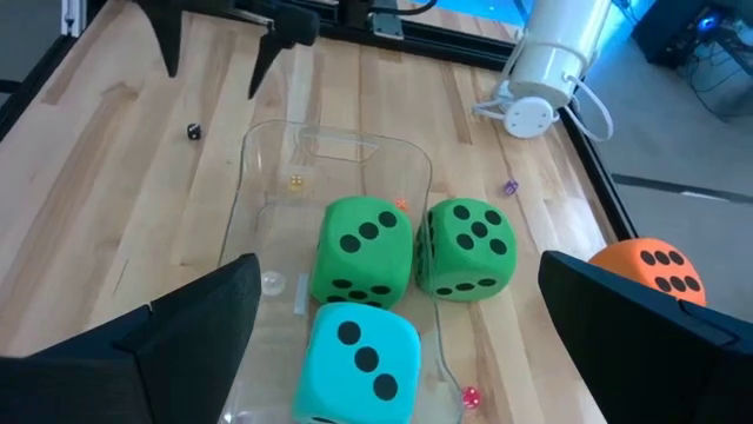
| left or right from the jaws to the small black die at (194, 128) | left |
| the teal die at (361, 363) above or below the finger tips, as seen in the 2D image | below |
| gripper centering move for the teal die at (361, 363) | 0.019 meters left; 0.132 meters down |
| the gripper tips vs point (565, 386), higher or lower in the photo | higher |
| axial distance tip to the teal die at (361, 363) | 0.112 meters |
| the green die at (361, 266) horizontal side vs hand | left |
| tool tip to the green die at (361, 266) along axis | 0.173 meters |
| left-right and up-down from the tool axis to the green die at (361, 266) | 0.021 meters left; 0.091 meters down |
